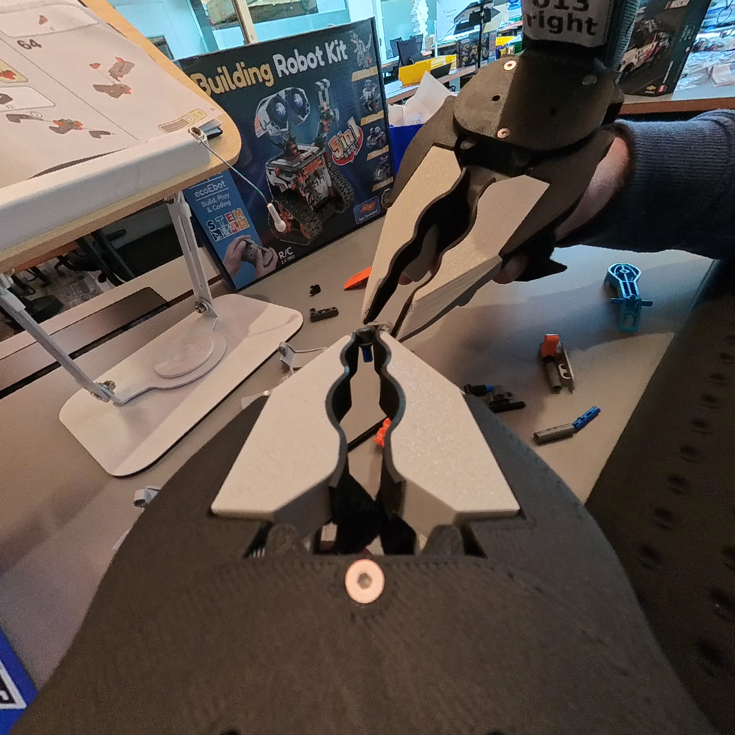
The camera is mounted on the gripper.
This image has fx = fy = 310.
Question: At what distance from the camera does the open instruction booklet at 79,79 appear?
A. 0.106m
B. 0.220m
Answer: B. 0.220m

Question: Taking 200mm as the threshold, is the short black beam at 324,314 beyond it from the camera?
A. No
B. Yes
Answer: B. Yes

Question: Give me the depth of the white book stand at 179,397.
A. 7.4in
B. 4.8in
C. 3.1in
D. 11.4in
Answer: D. 11.4in

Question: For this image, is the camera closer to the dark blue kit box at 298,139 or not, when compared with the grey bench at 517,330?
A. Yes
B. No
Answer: B. No

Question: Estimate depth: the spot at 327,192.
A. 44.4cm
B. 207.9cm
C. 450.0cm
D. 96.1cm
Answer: A. 44.4cm

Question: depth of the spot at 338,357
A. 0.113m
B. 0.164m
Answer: A. 0.113m

